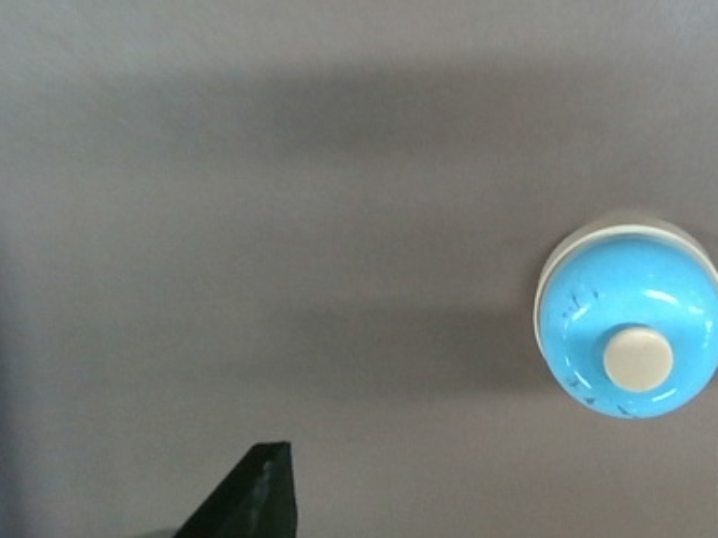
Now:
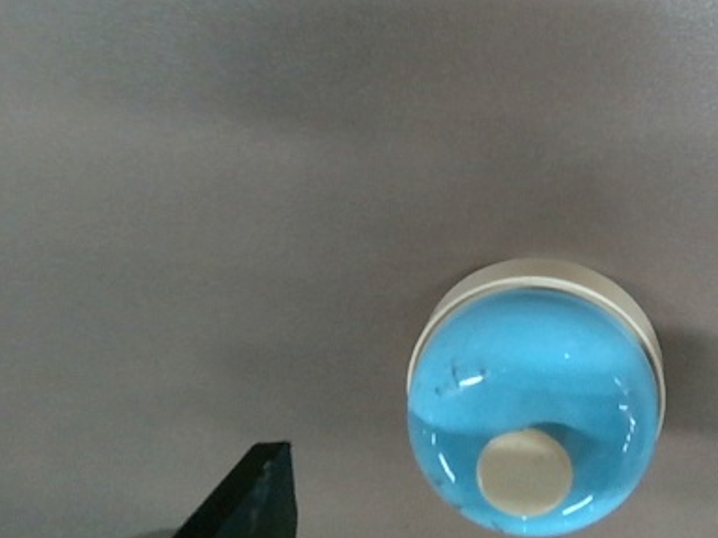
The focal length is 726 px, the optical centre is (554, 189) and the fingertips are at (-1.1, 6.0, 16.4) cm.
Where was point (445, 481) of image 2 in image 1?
[578, 381]
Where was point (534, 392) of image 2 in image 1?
[635, 303]
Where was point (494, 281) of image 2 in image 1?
[588, 234]
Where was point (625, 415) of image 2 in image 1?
[701, 313]
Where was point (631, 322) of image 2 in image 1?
[693, 248]
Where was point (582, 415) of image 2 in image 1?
[671, 317]
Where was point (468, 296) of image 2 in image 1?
[572, 248]
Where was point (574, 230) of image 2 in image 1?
[638, 191]
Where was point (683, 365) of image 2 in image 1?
out of view
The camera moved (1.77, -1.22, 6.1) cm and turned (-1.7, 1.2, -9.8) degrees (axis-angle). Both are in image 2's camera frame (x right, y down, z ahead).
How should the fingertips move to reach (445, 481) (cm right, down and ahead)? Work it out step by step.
Same point in image 1: (578, 381)
Lens distortion: small
Corrected for the turn = (578, 381) rotated by (1.7, -1.2, 9.8) degrees = (532, 358)
Shift in y = 358 - 481 = -123 px
Pixels from centre = 358 - 189 = 169 px
Depth = (focal length * move down - pixels from centre * move ahead) / shift = (726 * (-1.22) - 169 * 6.1) / (-123) = (-885.72 - 1030.9) / (-123) = -1916.62 / (-123) = 15.6 cm
Right of the camera = (x - centre x) * depth / focal length = (445 - 554) * 15.6 / 726 = -2.3 cm
Down from the camera = (y - centre y) * depth / focal length = (481 - 189) * 15.6 / 726 = 6.3 cm
From the fingertips = (right, down, depth) - fingertips = (-2.3, 6.3, 15.6) - (-1.1, 6.0, 16.4) = (-1.2, 0.3, -0.8) cm
Between the fingers? yes
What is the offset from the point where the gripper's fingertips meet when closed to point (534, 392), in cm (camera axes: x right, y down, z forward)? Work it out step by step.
Same point in image 1: (635, 303)
Lens distortion: small
Corrected for the turn = (635, 303) rotated by (1.7, -1.2, 9.8) degrees = (601, 292)
Shift in y = 292 - 392 = -100 px
Pixels from centre = 292 - 189 = 103 px
Depth = (focal length * move down - pixels from centre * move ahead) / shift = (726 * (-1.22) - 103 * 6.1) / (-100) = (-885.72 - 628.3) / (-100) = -1514.02 / (-100) = 15.1 cm
Right of the camera = (x - centre x) * depth / focal length = (534 - 554) * 15.1 / 726 = -0.4 cm
Down from the camera = (y - centre y) * depth / focal length = (392 - 189) * 15.1 / 726 = 4.2 cm
From the fingertips = (right, down, depth) - fingertips = (-0.4, 4.2, 15.1) - (-1.1, 6.0, 16.4) = (0.7, -1.8, -1.3) cm
Between the fingers? no
